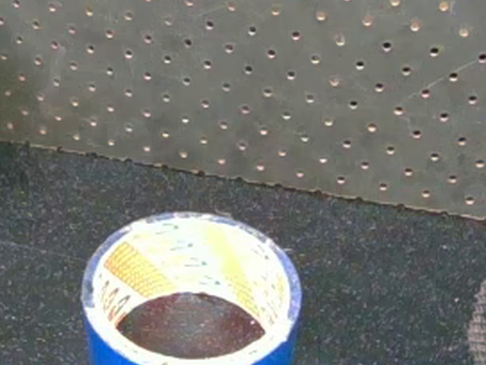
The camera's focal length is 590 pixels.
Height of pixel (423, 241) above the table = 0 centimeters
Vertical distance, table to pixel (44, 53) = 7 centimeters
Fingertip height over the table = 16 centimeters
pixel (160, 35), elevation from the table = 9 centimeters
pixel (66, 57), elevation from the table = 7 centimeters
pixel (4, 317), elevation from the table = 0 centimeters
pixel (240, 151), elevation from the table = 2 centimeters
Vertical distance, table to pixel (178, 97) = 5 centimeters
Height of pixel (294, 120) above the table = 5 centimeters
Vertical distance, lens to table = 23 centimeters
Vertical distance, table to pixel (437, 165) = 3 centimeters
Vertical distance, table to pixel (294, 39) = 10 centimeters
